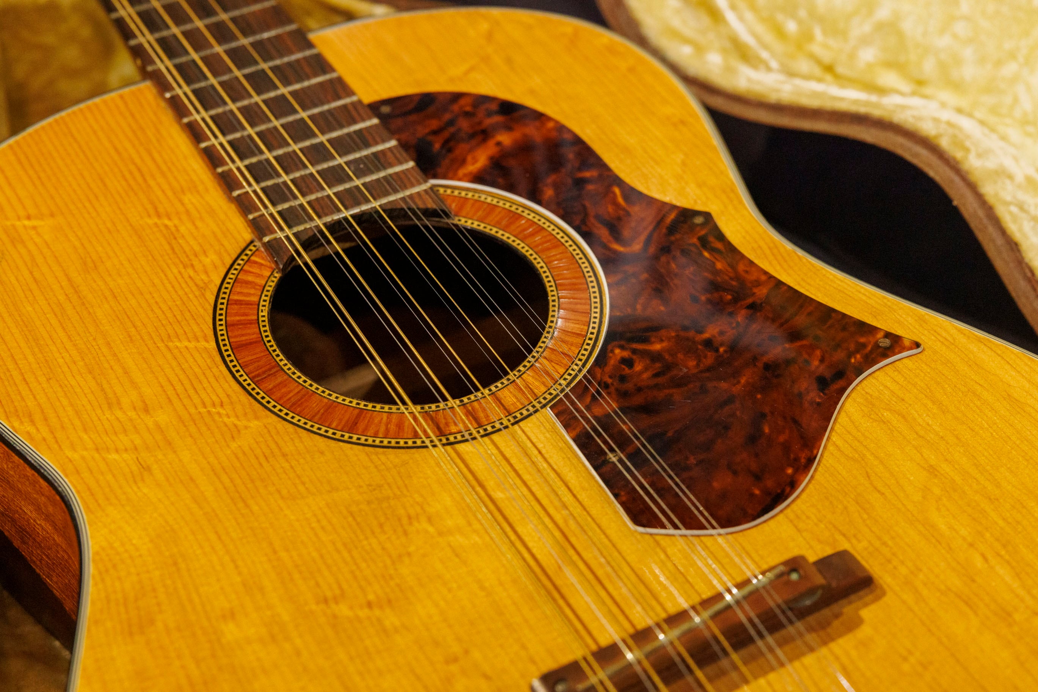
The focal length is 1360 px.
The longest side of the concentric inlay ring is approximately 13 centimetres.
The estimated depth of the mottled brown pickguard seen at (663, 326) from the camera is 47 centimetres.
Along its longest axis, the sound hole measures 10 centimetres.
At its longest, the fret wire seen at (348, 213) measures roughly 6 centimetres.
